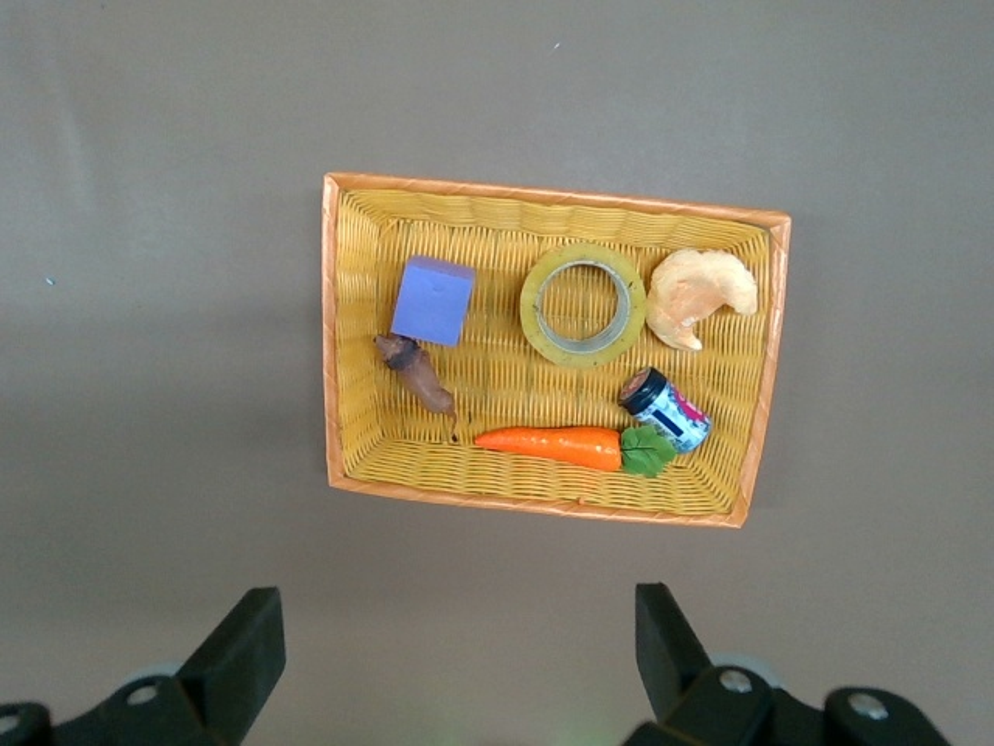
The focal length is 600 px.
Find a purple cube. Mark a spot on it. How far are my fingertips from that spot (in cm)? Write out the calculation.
Where the fingertips would meet: pixel (461, 594), depth ≈ 16.4 cm
Purple cube: pixel (429, 314), depth ≈ 51.5 cm
Forward = object depth - fingertip depth = 51.5 - 16.4 = 35.1 cm
Right of the fingertips ≈ -5.0 cm
Down from the fingertips ≈ -11.2 cm
Straight-line distance = √(forward² + right² + down²) = √(35.1² + (-5.0)² + (-11.2)²) = 37.2 cm
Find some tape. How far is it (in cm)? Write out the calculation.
Location: (595, 350)
Edge pixels: (521, 306), (645, 306)
Apparent size = 645 - 521 = 124 px
Physical size ≈ 10.3 cm
Distance from the camera = focal length · physical size / apparent size = 600 · 10.3 / 124 = 49.8 cm
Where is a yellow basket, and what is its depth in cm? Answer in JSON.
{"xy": [392, 449], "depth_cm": 57.7}
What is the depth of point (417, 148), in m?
0.518
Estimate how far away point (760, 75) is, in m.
0.492
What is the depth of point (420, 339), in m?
0.553
